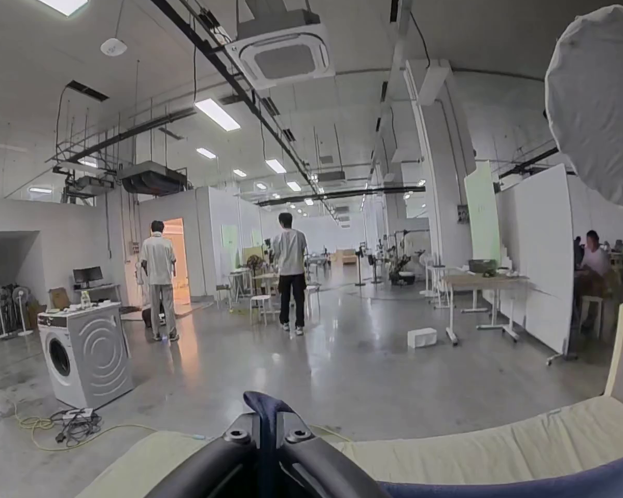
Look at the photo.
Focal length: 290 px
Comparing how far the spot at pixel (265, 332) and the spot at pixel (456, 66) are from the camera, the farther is the spot at pixel (456, 66).
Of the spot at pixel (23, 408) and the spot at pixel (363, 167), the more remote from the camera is the spot at pixel (363, 167).
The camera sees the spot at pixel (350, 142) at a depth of 8.0 metres.
